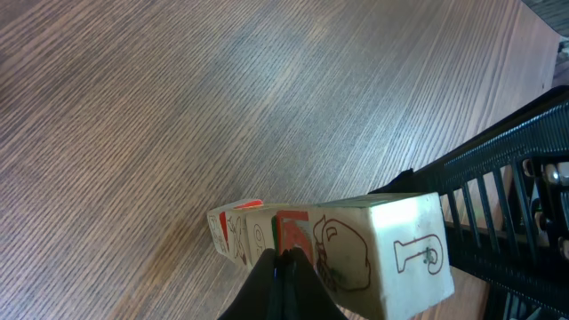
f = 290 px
<question>What is the depth value of the point at (411, 156)? Use mm. Number only.</question>
<answer>311</answer>
<question>Which of these two is further from the camera: the point at (104, 115), the point at (287, 74)?</question>
<answer>point at (287, 74)</answer>
<question>I'd like the distance from the camera to the point at (369, 239). Use mm. Number only.</question>
<answer>76</answer>
